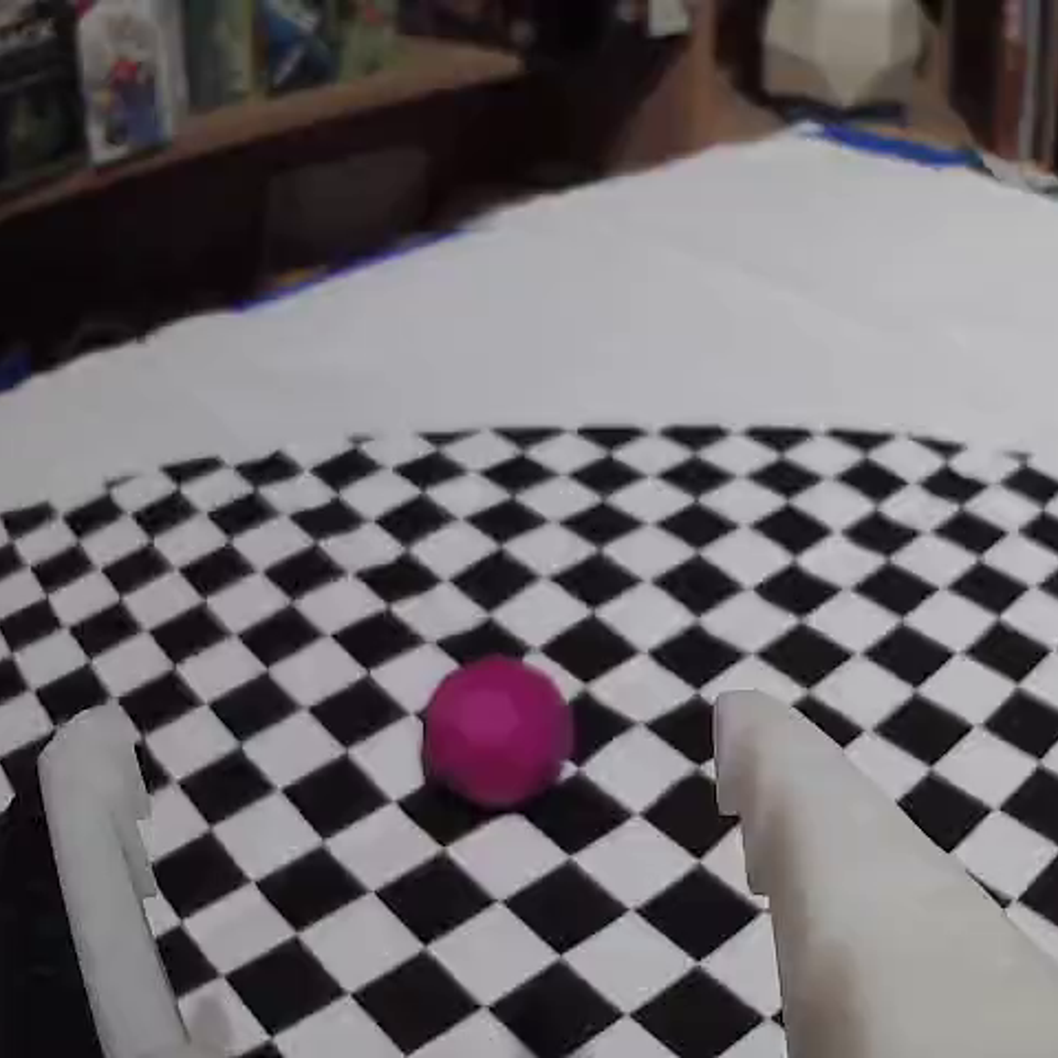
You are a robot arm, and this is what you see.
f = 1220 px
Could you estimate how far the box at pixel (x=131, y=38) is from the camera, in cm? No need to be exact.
approx. 76 centimeters
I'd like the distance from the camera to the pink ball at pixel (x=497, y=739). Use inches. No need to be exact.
approx. 10 inches
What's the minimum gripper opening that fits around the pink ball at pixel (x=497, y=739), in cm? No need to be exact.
approx. 3 centimeters
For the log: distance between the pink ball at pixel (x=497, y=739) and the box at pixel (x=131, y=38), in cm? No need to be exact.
approx. 72 centimeters
